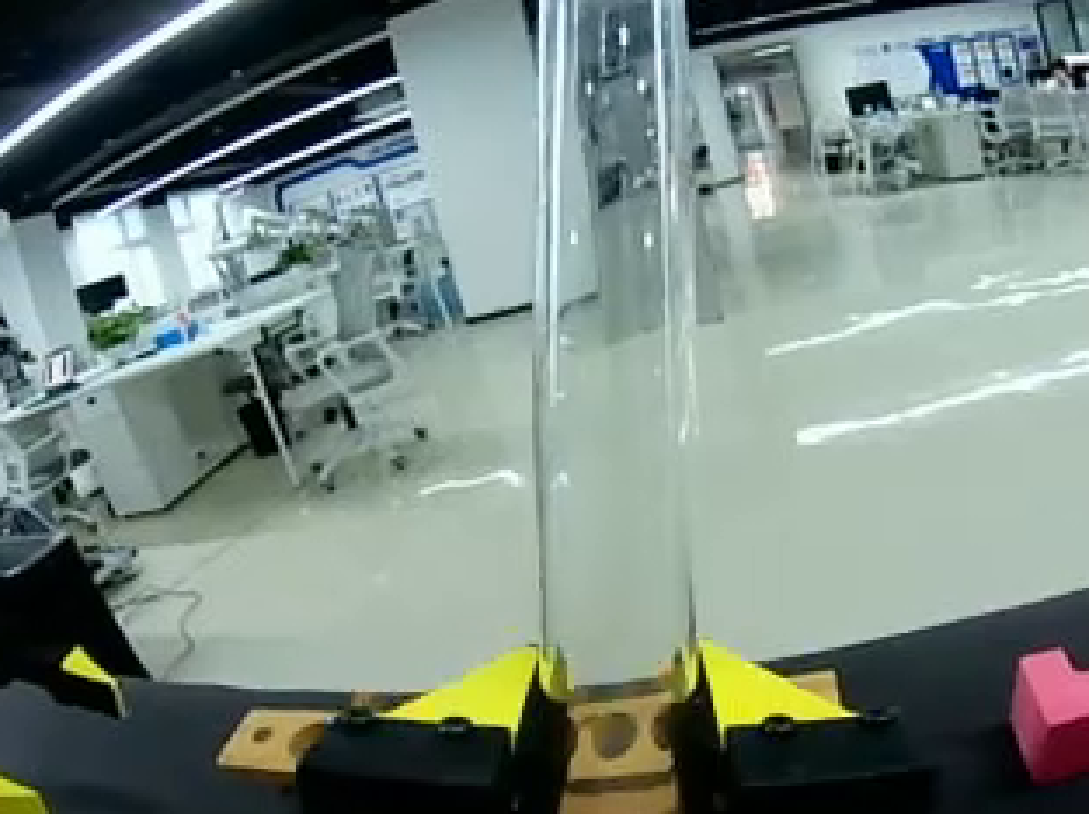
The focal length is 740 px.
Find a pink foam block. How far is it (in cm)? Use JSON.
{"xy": [1076, 721], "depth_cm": 21.8}
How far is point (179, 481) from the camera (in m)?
3.35
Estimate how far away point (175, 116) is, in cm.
480.7
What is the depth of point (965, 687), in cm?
29.8
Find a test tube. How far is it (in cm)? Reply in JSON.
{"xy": [610, 373], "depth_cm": 9.3}
